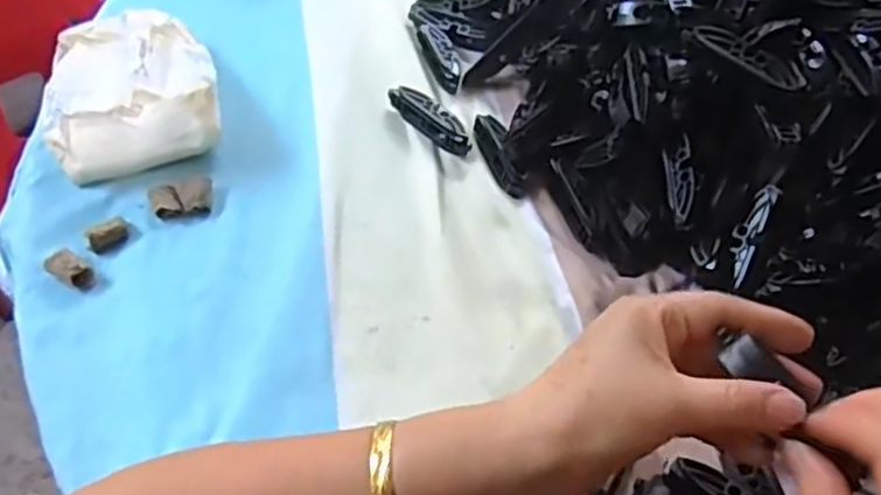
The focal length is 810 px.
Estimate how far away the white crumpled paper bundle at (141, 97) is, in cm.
54.7
